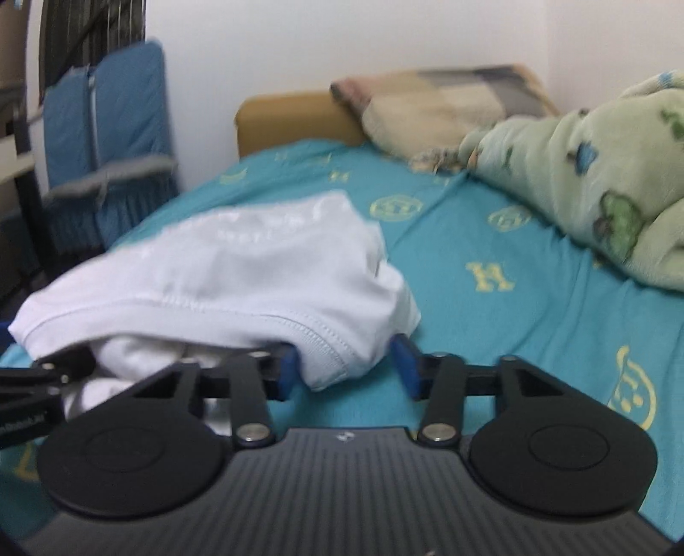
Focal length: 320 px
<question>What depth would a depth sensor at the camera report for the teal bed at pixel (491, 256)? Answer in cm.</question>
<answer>32.3</answer>
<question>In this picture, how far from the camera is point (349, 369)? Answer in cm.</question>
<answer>13.5</answer>
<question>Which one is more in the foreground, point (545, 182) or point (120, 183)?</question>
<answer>point (545, 182)</answer>
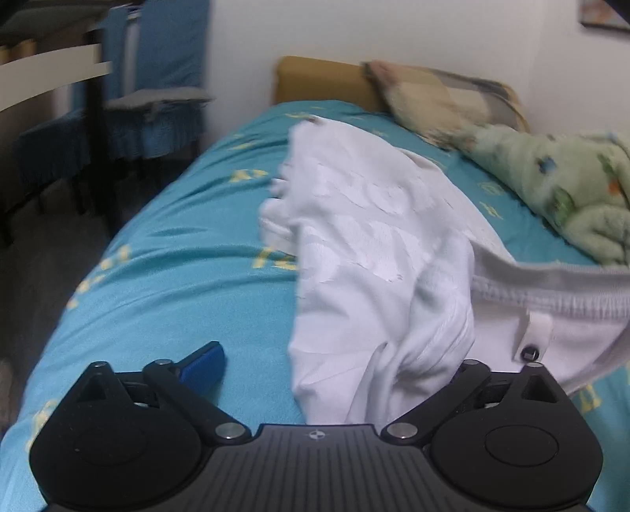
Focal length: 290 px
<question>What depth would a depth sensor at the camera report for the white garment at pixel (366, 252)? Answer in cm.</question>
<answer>19.9</answer>
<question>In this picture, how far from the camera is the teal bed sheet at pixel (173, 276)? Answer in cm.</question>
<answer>23.5</answer>
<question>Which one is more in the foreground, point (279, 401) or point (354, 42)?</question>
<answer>point (279, 401)</answer>
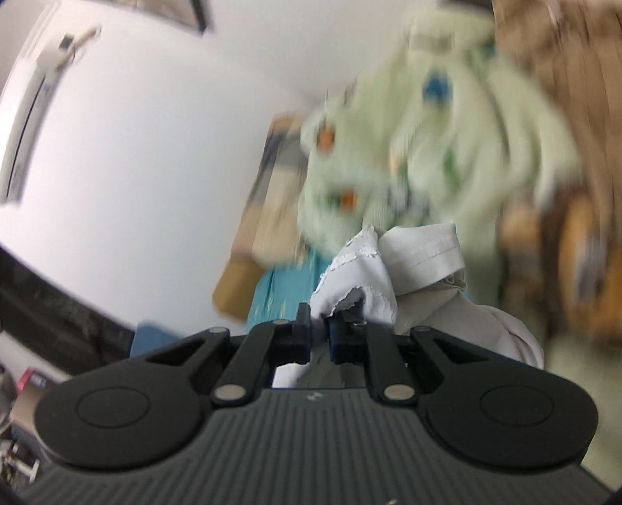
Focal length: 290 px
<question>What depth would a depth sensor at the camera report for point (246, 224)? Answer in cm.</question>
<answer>120.7</answer>
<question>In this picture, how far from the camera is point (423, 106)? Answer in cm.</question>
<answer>30.3</answer>
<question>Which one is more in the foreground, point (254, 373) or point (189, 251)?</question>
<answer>point (254, 373)</answer>
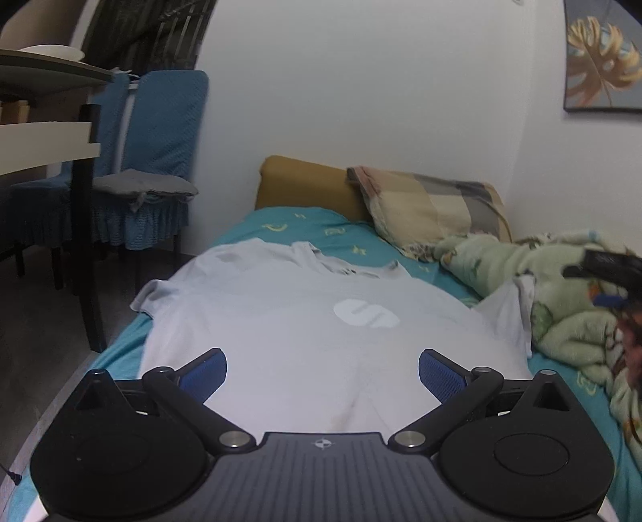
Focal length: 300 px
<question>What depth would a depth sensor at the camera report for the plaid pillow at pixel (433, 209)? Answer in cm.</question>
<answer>97.2</answer>
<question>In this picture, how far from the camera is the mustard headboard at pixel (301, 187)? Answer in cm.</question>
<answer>106.2</answer>
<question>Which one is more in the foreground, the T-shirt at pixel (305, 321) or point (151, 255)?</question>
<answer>T-shirt at pixel (305, 321)</answer>
